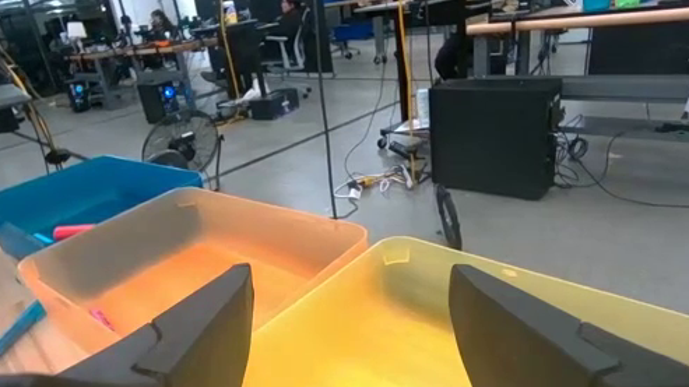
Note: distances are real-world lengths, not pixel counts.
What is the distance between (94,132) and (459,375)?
18.330 feet

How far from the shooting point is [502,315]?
3.29 inches

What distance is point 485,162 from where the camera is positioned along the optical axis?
2.435 meters

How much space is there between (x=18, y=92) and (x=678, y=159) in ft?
9.993

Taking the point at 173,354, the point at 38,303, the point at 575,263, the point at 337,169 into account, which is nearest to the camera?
the point at 173,354

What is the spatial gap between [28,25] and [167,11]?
5.095 feet

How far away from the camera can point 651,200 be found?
226.4 cm

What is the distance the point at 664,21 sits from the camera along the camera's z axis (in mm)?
2009

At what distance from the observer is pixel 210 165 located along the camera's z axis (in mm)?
3360

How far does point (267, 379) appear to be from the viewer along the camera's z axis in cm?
27.3

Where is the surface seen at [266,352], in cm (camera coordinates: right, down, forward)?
(-4.7, 9.5, 26.5)

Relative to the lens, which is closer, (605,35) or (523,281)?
(523,281)

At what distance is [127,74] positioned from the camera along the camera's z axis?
19.920 feet

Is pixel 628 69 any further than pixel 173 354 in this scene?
Yes

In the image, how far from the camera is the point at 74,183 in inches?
25.00

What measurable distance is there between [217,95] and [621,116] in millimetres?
4249

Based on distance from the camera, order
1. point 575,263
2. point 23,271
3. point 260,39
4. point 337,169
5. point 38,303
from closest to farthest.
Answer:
point 23,271, point 38,303, point 575,263, point 337,169, point 260,39

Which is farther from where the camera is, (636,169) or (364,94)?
(364,94)

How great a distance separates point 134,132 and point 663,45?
4610mm

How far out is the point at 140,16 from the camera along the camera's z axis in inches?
202.41

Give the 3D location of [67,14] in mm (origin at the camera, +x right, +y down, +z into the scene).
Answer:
(-3187, -2063, 5011)

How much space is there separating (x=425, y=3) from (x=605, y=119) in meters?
1.285

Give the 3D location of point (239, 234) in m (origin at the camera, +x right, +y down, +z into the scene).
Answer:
(-0.110, 0.043, 0.468)
